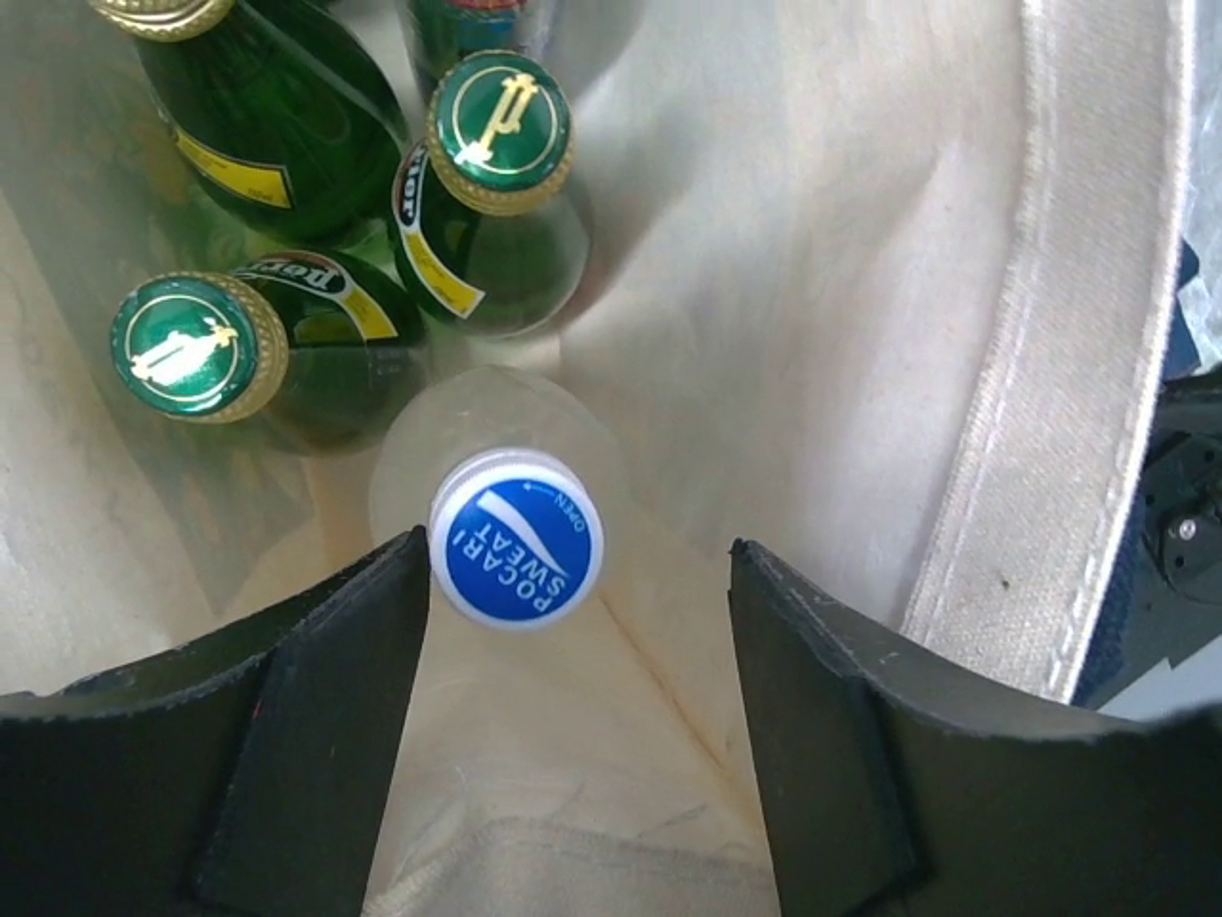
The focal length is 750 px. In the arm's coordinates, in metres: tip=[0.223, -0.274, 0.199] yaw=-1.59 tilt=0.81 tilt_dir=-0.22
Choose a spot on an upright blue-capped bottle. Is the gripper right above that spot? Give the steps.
Upright blue-capped bottle: pixel (518, 541)
Spot straight below the gripper: (578, 552)
Gap right in the picture ≈ -0.014 m
Gap up in the picture ≈ 0.007 m
Picture right, in the arm's axes = (cos(yaw), sin(yaw)) = (cos(-1.59), sin(-1.59)) = (-0.019, -1.000)
Picture up, in the arm's axes = (-sin(yaw), cos(yaw)) = (1.000, -0.019)
Move = gap right × picture right + gap up × picture up = -0.014 × (-0.019, -1.000) + 0.007 × (1.000, -0.019) = (0.007, 0.014) m
Goal = tip + move = (0.223, -0.274) + (0.007, 0.014) = (0.230, -0.260) m
Length of the move = √(0.007² + 0.014²) = 0.016 m
Lined up (within 0.02 m)? 0.016 < 0.02, so yes
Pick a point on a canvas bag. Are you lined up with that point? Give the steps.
Canvas bag: pixel (860, 287)
Spot straight below the gripper: (578, 552)
Gap right in the picture ≈ 0.058 m
Gap up in the picture ≈ 0.054 m
Picture right, in the arm's axes = (cos(yaw), sin(yaw)) = (cos(-1.59), sin(-1.59)) = (-0.019, -1.000)
Picture up, in the arm's axes = (-sin(yaw), cos(yaw)) = (1.000, -0.019)
Move = gap right × picture right + gap up × picture up = 0.058 × (-0.019, -1.000) + 0.054 × (1.000, -0.019) = (0.053, -0.059) m
Goal = tip + move = (0.223, -0.274) + (0.053, -0.059) = (0.276, -0.333) m
Length of the move = √(0.053² + (-0.059)²) = 0.079 m
Lined up (within 0.02 m)? 0.079 ≥ 0.02, so no
